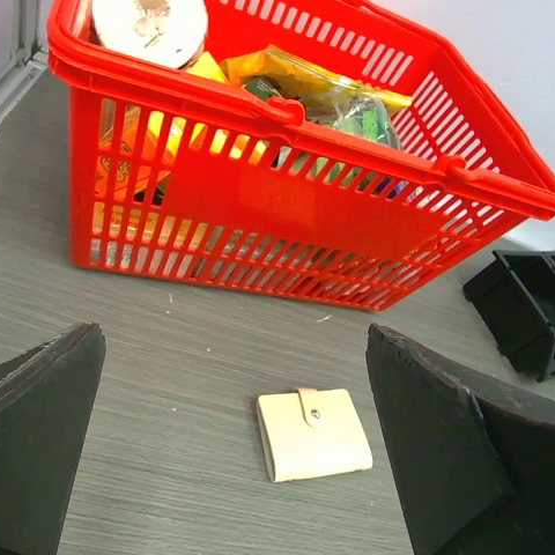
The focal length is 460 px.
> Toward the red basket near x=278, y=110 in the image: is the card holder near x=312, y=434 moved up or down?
up
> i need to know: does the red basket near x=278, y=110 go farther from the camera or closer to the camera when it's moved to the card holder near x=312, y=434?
farther
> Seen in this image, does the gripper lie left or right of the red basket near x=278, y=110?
left
